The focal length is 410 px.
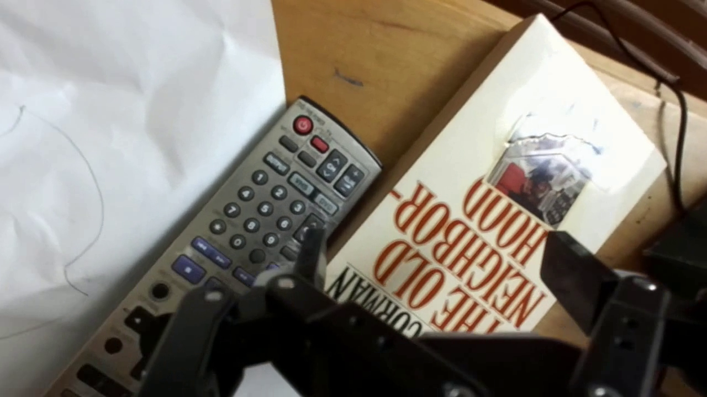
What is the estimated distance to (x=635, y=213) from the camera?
22.8cm

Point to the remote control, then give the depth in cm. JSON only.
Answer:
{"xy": [243, 220], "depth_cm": 17.4}

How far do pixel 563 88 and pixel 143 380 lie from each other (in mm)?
198

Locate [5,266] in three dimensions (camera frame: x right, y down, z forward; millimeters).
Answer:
(-143, 27, 165)

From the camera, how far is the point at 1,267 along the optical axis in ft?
0.54

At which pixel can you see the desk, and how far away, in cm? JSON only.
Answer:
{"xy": [342, 44], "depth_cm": 19.0}

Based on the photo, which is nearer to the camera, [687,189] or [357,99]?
[357,99]

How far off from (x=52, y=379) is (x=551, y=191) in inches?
9.57

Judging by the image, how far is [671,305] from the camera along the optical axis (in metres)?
0.11

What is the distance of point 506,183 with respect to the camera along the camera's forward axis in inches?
7.54

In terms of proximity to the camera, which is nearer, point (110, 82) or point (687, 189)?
point (110, 82)

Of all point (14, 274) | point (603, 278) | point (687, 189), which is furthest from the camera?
point (687, 189)

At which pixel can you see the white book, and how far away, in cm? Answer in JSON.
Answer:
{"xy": [485, 198], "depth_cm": 19.0}

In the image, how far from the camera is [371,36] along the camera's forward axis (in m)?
0.19

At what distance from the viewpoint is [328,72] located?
19.0cm

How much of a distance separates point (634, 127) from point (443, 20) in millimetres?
109

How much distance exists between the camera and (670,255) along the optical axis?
0.691ft

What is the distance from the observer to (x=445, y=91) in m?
0.20

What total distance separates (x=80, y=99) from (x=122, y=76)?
0.064 feet

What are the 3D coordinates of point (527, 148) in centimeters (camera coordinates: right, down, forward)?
(8.1, -2.5, 19.1)
